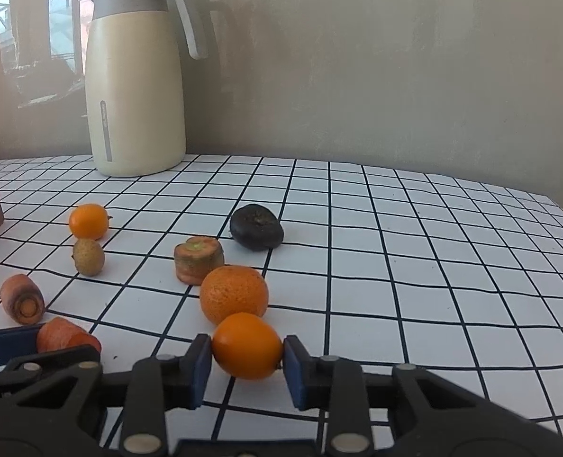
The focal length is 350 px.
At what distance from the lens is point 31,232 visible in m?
0.297

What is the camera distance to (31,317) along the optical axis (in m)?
0.182

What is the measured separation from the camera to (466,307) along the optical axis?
9.04 inches

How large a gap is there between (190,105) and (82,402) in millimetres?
519

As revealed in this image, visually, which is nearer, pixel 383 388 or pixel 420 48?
pixel 383 388

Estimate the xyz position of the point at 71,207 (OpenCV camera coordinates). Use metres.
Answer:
(-0.237, -0.028, 0.352)

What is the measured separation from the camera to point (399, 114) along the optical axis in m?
0.485

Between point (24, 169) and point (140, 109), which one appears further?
point (24, 169)

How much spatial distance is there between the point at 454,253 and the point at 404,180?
183 mm

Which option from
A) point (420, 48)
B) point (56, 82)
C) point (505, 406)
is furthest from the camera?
point (56, 82)

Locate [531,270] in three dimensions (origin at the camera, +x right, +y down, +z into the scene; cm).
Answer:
(24.1, 3.4, 27.6)

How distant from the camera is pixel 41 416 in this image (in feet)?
0.164

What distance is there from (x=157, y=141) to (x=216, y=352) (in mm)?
358

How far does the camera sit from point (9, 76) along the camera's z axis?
51.1cm

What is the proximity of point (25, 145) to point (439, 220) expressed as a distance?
29.36 inches

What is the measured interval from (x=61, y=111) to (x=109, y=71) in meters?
0.262

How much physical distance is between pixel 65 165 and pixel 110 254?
1.042 ft

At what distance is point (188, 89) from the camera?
504mm

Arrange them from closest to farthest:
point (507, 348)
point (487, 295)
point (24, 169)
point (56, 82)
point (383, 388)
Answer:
point (383, 388)
point (507, 348)
point (487, 295)
point (24, 169)
point (56, 82)

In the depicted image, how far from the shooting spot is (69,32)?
1.547ft

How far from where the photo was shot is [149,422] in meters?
0.058

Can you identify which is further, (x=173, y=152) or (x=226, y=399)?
(x=173, y=152)

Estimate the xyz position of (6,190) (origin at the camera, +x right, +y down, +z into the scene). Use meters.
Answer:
(-0.401, -0.067, 0.404)
